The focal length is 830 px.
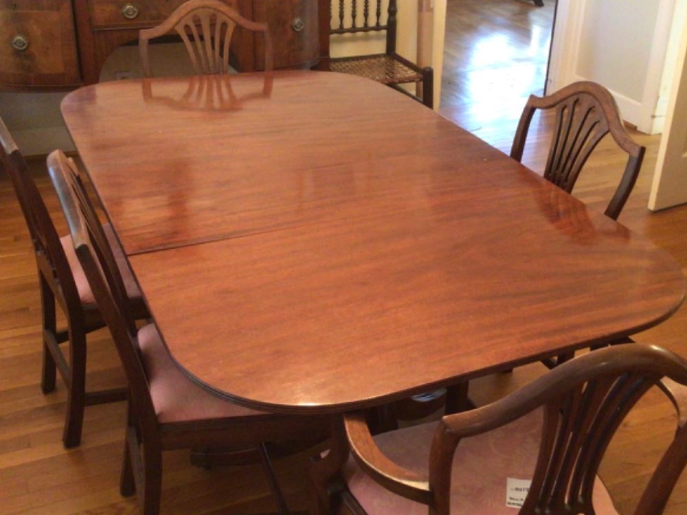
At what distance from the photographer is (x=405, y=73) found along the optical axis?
3789mm

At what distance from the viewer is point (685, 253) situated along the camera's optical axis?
307 centimetres

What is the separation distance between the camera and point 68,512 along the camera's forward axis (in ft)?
6.24

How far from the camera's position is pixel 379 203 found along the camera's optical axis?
1758 mm

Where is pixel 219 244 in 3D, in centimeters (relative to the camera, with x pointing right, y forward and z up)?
(-23, 159, 3)

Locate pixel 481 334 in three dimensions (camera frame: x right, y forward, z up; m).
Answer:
(0.22, 1.32, -0.12)

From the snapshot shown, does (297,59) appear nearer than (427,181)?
No

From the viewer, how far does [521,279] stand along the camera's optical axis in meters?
1.48

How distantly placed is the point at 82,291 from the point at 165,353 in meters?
0.38

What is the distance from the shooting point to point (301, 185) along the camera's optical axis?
1840mm

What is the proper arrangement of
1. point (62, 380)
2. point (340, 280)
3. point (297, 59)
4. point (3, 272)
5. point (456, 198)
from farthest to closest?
point (297, 59) → point (3, 272) → point (62, 380) → point (456, 198) → point (340, 280)

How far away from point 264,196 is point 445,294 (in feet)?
1.74

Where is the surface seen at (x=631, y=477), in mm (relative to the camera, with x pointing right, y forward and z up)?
(706, 2015, -541)

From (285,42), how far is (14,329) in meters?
1.53

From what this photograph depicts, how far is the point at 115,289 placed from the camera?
165 cm

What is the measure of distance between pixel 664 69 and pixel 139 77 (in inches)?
99.2

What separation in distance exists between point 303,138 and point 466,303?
853mm

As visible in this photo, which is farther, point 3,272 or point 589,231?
point 3,272

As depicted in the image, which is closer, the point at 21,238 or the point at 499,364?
the point at 499,364

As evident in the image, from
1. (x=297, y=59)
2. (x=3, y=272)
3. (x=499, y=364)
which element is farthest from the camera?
(x=297, y=59)

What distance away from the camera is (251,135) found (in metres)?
2.11

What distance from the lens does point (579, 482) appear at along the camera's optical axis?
3.79 feet

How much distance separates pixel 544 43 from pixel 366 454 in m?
5.13
